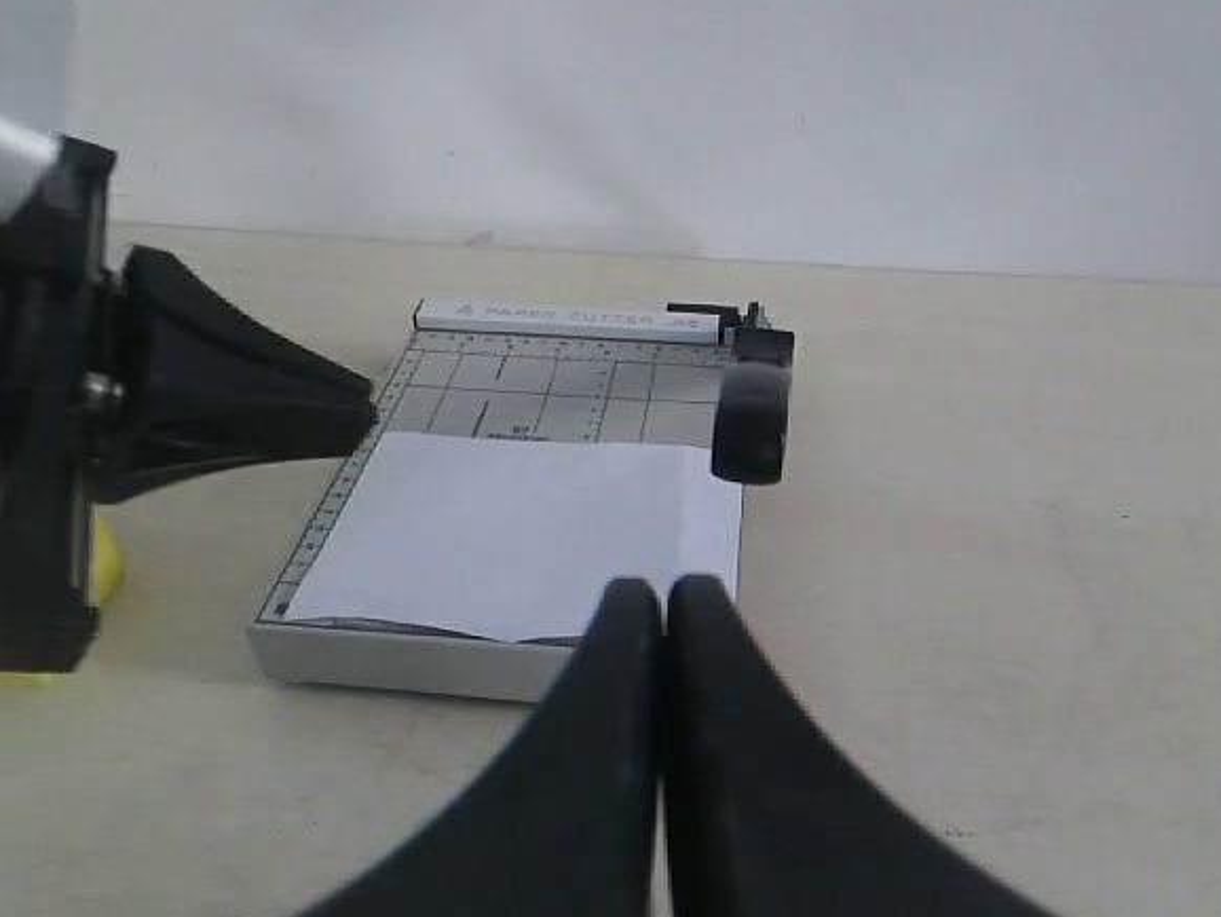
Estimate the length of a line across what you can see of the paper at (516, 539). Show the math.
Real size ≈ 17.1 cm
Edges: (332, 531), (737, 550)
Size in pixels = √((737 - 332)² + (550 - 531)²) = 405 px
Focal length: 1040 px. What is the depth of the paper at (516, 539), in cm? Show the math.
Depth = focal length × real size / size in pixels = 1040 × 17.1 / 405 = 43.9 cm
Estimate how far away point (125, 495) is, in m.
0.278
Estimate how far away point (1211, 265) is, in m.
0.657
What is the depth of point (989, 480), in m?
0.519
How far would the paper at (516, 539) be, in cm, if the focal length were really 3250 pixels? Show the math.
Depth = focal length × real size / size in pixels = 3250 × 17.1 / 405 = 137.2 cm
